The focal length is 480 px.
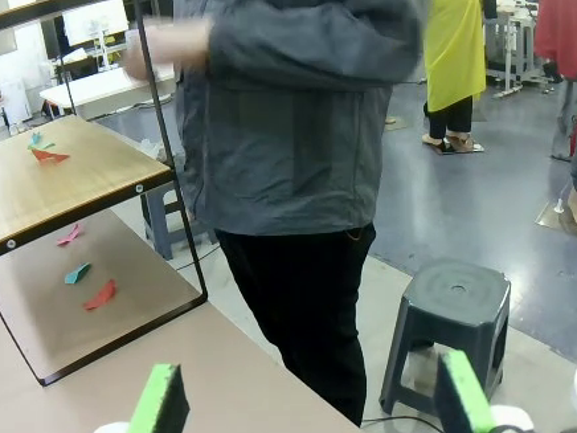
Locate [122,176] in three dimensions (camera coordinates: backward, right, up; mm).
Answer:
(-446, -162, 39)

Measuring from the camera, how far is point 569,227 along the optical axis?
2002 millimetres

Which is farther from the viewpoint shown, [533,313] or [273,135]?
[533,313]

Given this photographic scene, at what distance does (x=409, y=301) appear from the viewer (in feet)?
3.817

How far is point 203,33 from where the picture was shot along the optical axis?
0.529 m

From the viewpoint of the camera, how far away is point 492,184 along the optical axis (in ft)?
8.102

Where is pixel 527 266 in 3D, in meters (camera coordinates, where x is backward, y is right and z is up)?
(-1.803, 0.992, -0.203)

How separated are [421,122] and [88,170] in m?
3.333

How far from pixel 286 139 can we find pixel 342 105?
0.083 metres

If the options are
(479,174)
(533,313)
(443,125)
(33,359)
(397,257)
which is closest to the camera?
(33,359)

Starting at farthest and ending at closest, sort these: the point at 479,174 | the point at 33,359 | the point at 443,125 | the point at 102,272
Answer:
the point at 443,125, the point at 479,174, the point at 102,272, the point at 33,359

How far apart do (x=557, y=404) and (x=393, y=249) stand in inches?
39.61

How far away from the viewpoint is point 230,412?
38.5 cm

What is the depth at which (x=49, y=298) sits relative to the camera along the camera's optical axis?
557mm

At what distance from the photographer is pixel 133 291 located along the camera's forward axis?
554 millimetres

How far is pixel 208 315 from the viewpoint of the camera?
0.505 metres

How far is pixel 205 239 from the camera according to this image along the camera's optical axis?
239.0cm

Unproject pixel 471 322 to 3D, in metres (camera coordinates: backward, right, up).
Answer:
(-1.065, 0.439, -0.252)

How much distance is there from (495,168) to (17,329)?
2.692 metres

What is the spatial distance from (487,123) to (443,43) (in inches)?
43.30

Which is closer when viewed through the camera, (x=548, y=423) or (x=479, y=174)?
(x=548, y=423)

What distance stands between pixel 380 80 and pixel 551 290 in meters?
1.531

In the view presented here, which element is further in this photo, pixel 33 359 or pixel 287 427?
pixel 33 359
